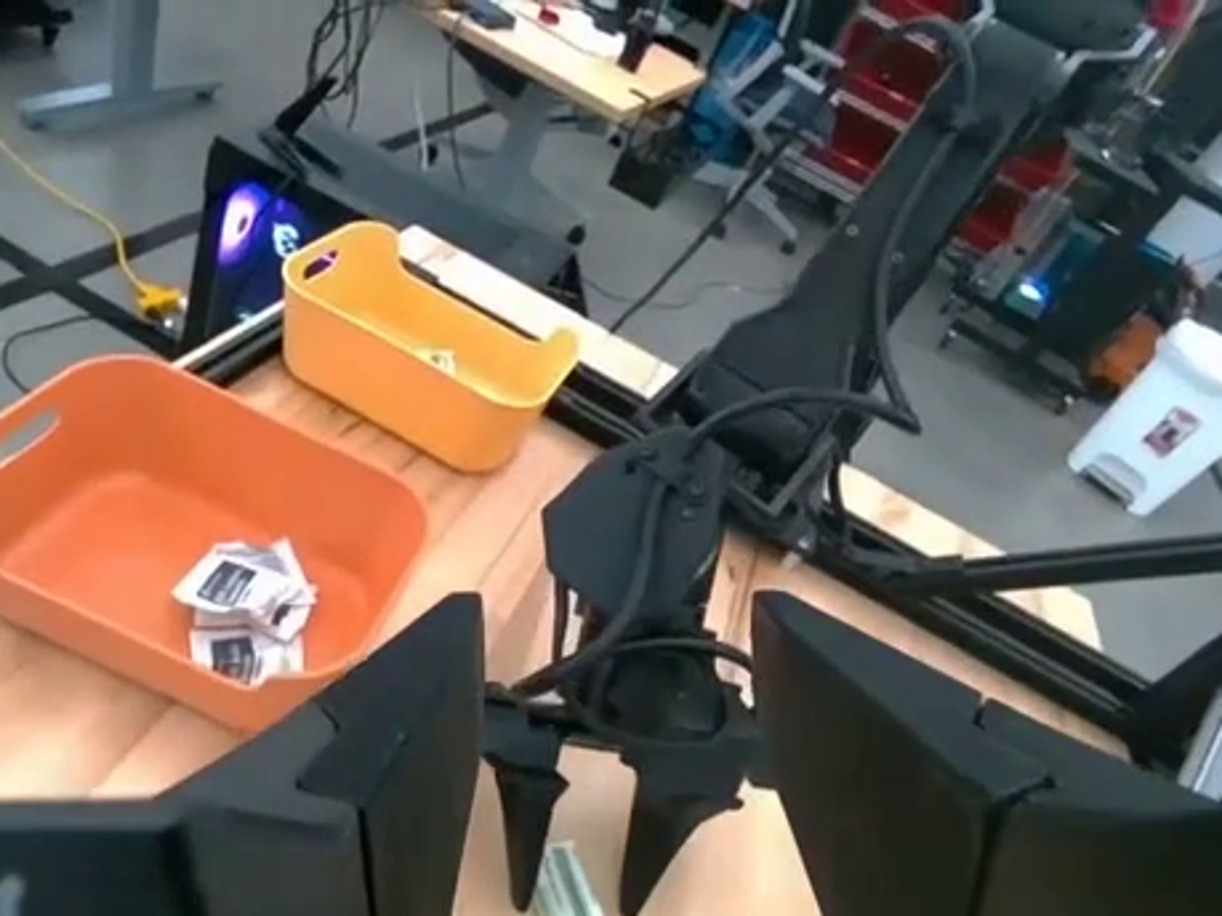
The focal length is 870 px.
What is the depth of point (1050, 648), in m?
0.706
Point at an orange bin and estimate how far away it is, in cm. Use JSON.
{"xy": [131, 467], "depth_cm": 48.5}
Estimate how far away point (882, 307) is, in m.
0.386
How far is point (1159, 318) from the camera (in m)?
3.515
